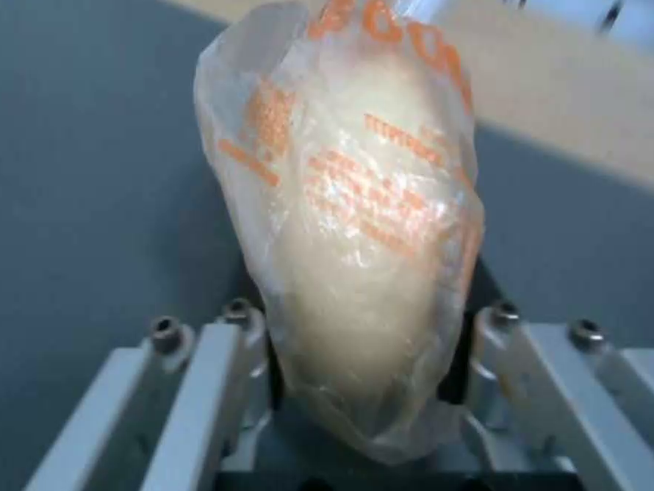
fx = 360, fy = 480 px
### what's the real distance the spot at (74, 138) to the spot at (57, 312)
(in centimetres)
6.3 centimetres

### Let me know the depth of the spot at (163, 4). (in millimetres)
208 millimetres

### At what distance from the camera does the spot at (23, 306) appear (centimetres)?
10.2 centimetres

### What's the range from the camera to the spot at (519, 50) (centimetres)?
30.5 centimetres

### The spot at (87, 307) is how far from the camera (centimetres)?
10.5 centimetres

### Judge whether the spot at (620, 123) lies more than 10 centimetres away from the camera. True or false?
True

